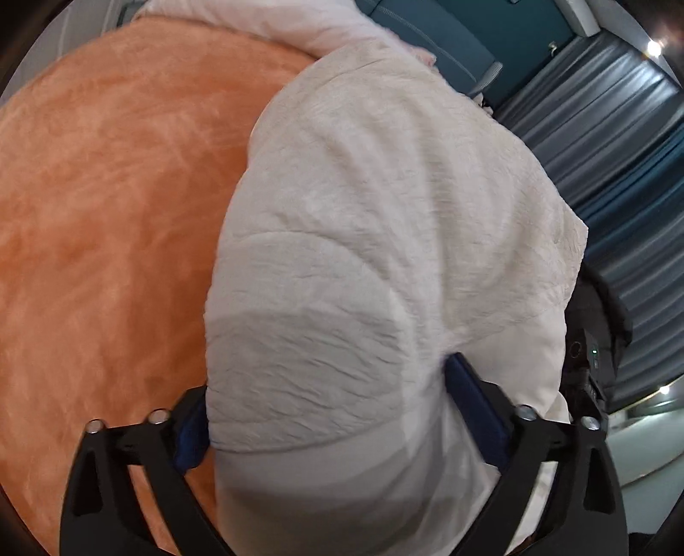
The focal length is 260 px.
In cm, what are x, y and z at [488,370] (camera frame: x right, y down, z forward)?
(6.5, 3.7, 10.3)

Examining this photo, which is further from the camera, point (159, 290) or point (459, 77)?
point (459, 77)

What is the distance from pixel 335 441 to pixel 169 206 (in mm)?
197

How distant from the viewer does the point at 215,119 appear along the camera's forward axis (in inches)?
9.12

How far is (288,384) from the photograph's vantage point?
75mm

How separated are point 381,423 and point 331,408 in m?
0.02

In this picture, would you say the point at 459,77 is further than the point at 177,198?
Yes

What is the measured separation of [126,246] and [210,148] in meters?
0.14

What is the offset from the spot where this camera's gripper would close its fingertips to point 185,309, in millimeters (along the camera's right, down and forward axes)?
(-101, -21, 19)

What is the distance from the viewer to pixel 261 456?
71 mm

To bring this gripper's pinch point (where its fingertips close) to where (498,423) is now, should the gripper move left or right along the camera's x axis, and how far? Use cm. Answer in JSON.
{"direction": "right", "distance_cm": 4.9}

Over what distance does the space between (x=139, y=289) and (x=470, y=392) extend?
18.8 cm

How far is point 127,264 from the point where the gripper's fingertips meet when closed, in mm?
153

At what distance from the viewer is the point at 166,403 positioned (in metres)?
0.12

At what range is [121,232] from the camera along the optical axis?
5.40 inches

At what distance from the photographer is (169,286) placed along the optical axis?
148 millimetres

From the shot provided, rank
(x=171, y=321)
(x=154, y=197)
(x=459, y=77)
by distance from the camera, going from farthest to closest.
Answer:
(x=459, y=77), (x=154, y=197), (x=171, y=321)

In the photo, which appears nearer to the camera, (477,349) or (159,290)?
(477,349)

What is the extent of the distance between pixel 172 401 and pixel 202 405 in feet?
0.23

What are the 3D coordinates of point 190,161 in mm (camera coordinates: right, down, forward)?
(-141, -116, 194)

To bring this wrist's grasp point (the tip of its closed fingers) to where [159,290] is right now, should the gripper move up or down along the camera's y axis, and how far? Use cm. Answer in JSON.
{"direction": "up", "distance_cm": 3.4}

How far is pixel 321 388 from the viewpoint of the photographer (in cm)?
7.7

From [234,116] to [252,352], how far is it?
11.94 inches

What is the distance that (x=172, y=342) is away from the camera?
13.6 centimetres

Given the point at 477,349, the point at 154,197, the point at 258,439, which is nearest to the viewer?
the point at 258,439

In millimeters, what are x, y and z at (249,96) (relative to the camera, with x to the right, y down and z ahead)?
(-132, -270, 285)

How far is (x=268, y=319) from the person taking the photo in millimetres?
77
